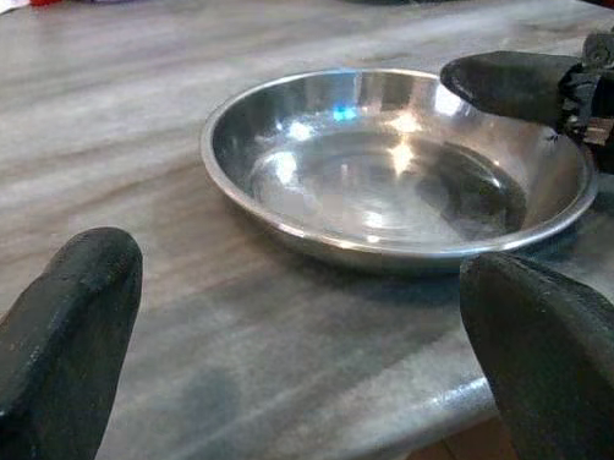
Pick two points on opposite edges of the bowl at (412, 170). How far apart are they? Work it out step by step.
True size ≈ 14.4 cm
Edge pixels: (207, 170), (596, 170)
Size in the image = 596 − 207 = 389 px
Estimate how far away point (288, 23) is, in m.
0.45
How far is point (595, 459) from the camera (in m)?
0.06
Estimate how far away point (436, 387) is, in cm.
14.9
